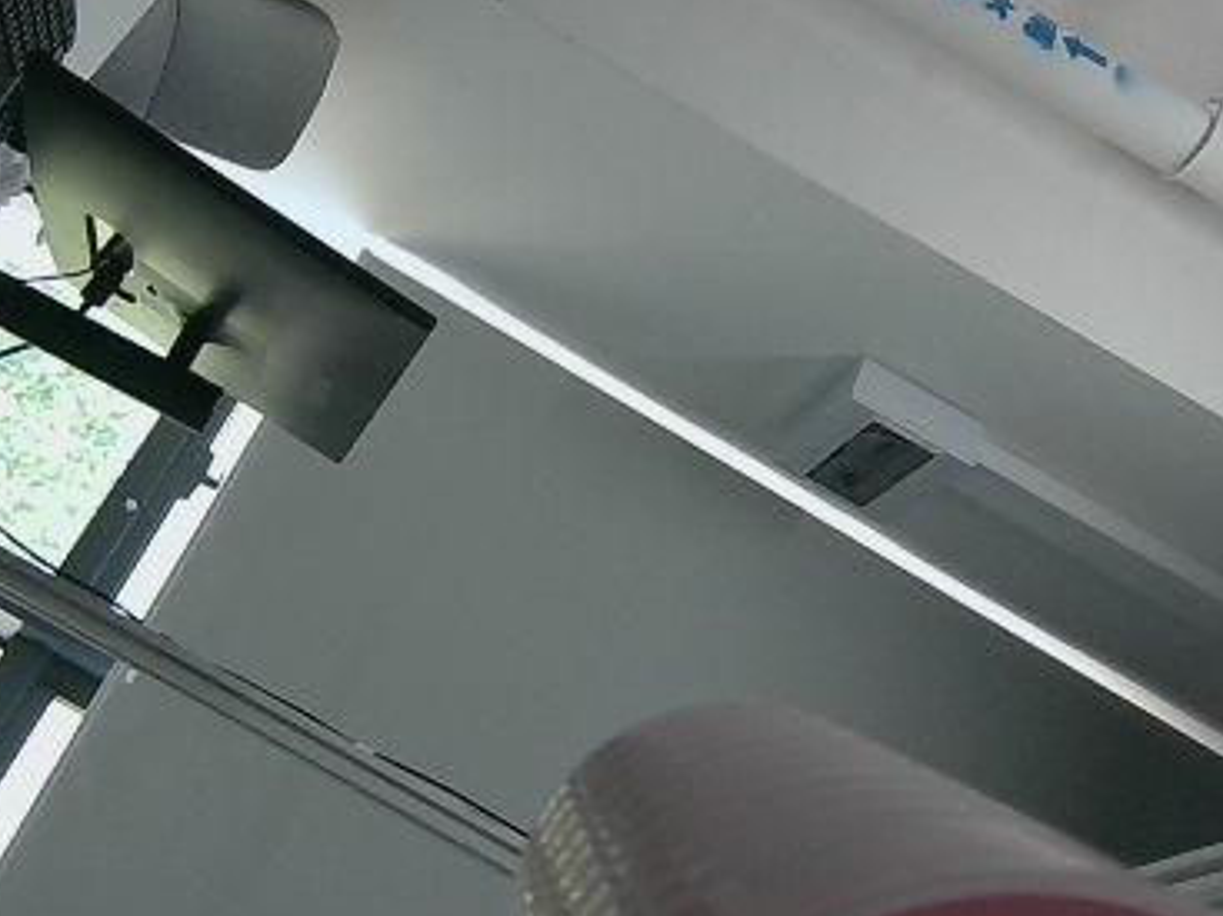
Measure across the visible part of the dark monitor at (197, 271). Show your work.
Real size ≈ 31.3 cm
Edges: (31, 160), (386, 397)
Size in pixels = sqrt((386 - 31)^2 + (397 - 160)^2) = 427 px
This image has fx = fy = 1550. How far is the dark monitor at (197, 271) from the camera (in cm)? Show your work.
Distance = focal length * real size / size in pixels = 1550 * 31.3 / 427 = 113.6 cm
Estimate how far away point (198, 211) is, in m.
1.033
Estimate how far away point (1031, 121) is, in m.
2.503
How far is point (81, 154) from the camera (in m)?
1.071
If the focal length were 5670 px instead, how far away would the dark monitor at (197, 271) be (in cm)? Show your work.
Distance = focal length * real size / size in pixels = 5670 * 31.3 / 427 = 415.6 cm
